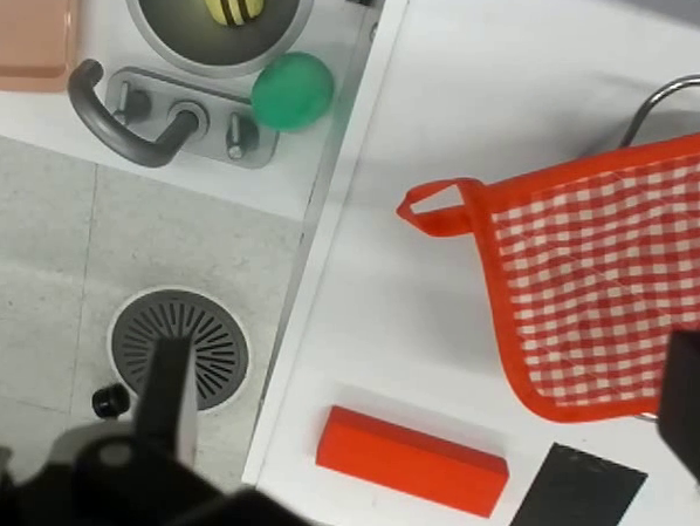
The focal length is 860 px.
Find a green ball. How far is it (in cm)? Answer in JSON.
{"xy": [296, 83], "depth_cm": 70.4}
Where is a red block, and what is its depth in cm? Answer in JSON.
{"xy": [379, 452], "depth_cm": 42.8}
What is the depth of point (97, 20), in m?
0.754
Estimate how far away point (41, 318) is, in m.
1.452
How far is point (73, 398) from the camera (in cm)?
151.5
